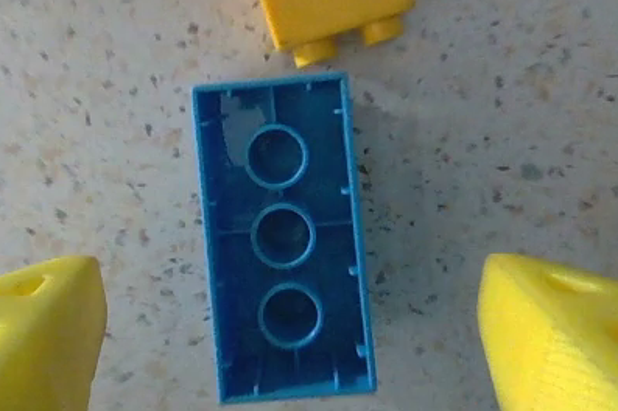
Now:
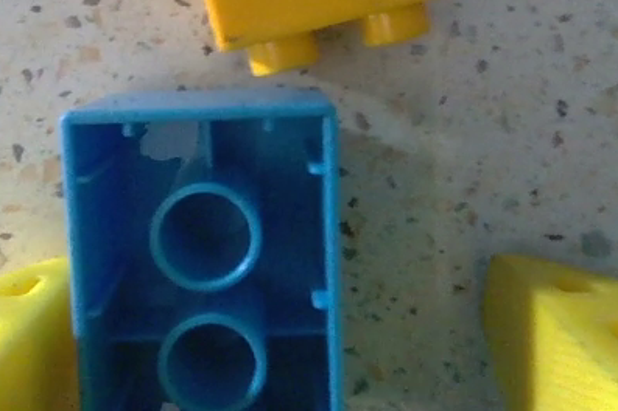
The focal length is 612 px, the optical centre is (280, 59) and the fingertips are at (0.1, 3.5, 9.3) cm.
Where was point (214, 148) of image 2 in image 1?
[275, 108]
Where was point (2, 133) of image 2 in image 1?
[138, 117]
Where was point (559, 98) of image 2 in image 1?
[497, 75]
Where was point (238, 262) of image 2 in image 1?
[296, 171]
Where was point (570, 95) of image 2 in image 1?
[504, 73]
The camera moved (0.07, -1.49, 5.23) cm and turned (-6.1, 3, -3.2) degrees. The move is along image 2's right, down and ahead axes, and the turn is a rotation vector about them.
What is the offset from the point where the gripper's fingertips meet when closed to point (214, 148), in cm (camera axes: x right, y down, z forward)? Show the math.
Match in image 1: (275, 108)
Lens distortion: small
With the camera's turn undone = (275, 108) rotated by (6.1, -3, 3.2) degrees = (242, 42)
Parallax in y = 42 - 148 = -106 px
Pixels from centre = 42 - 59 = -17 px
Depth = (focal length × move down - pixels from centre × move ahead) / parallax = (612 × (-1.49) - (-17) × 5.23) / (-106) = (-911.88 - (-88.91)) / (-106) = -822.97 / (-106) = 7.8 cm
Right of the camera = (x - centre x) × depth / focal length = (214 - 280) × 7.8 / 612 = -0.8 cm
Down from the camera = (y - centre y) × depth / focal length = (148 - 59) × 7.8 / 612 = 1.1 cm
Offset = (right, down, depth) - fingertips = (-0.8, 1.1, 7.8) - (0.1, 3.5, 9.3) = (-0.9, -2.4, -1.5) cm
Would the fingertips close on that exact spot? no
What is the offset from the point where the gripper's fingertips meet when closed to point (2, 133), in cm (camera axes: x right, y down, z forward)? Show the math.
Match in image 1: (138, 117)
Lens distortion: small
With the camera's turn undone = (138, 117) rotated by (6.1, -3, 3.2) degrees = (103, 43)
Parallax in x = 103 - 2 = 101 px
Pixels from centre = 103 - 280 = -177 px
Depth = (focal length × move right - pixels from centre × move ahead) / parallax = (612 × 0.07 - (-177) × 5.23) / 101 = (42.84 - (-925.71)) / 101 = 968.55 / 101 = 9.6 cm
Right of the camera = (x - centre x) × depth / focal length = (2 - 280) × 9.6 / 612 = -4.4 cm
Down from the camera = (y - centre y) × depth / focal length = (133 - 59) × 9.6 / 612 = 1.2 cm
Offset = (right, down, depth) - fingertips = (-4.4, 1.2, 9.6) - (0.1, 3.5, 9.3) = (-4.5, -2.3, 0.3) cm
Would the fingertips close on that exact spot? no
